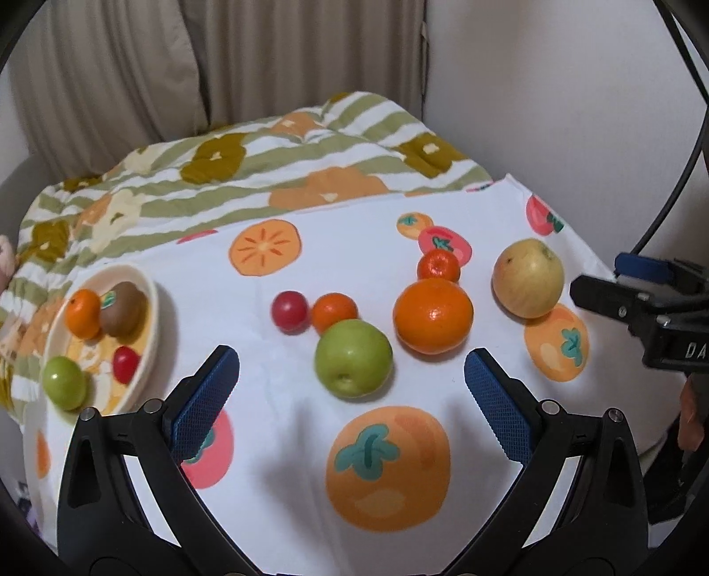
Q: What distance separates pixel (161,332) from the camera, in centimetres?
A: Approx. 21.5 cm
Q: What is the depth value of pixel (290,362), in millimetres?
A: Approx. 203 mm
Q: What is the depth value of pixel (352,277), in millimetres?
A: Approx. 257 mm
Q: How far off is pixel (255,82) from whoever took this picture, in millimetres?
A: Approx. 930 mm
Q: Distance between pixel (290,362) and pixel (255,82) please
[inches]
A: Approx. 47.9 in
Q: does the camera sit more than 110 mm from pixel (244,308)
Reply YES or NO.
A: YES
